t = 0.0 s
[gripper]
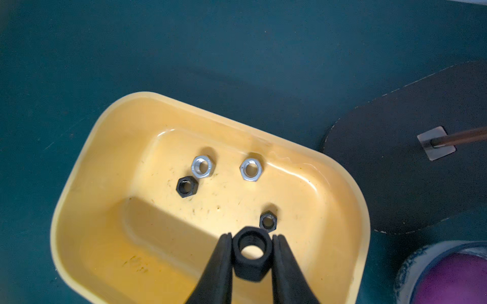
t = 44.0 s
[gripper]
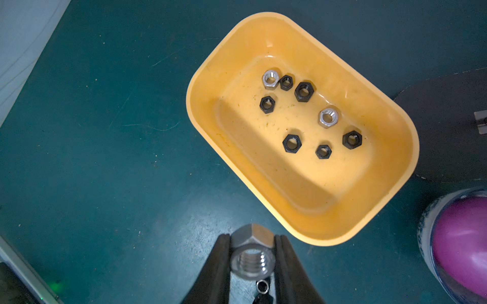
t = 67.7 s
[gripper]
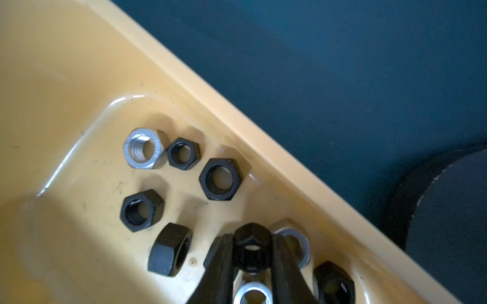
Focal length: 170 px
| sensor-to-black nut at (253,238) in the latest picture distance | 84 millimetres |
